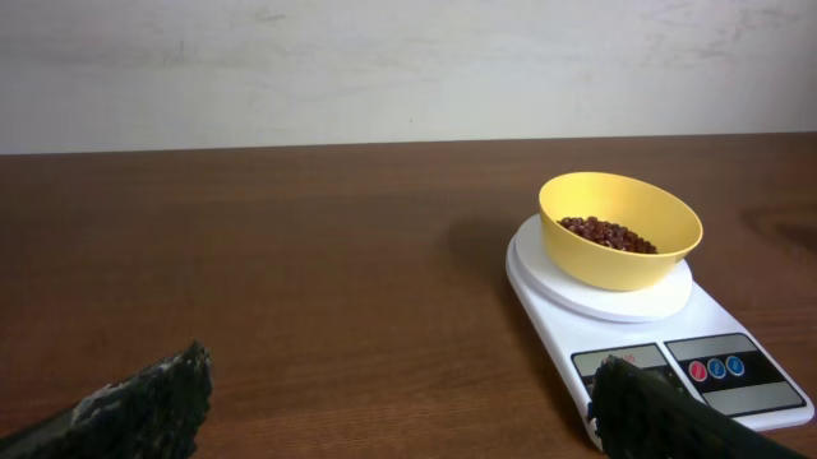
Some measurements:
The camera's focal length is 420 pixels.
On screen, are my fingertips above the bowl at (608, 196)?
No
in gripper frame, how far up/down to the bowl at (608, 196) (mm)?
Down: 64 millimetres
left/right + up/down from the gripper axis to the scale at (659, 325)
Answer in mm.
Right: 185 millimetres, down: 125 millimetres
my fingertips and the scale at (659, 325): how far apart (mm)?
282 millimetres
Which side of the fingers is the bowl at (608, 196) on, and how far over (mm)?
Right: 179 millimetres
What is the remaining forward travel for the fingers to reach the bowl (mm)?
276 millimetres
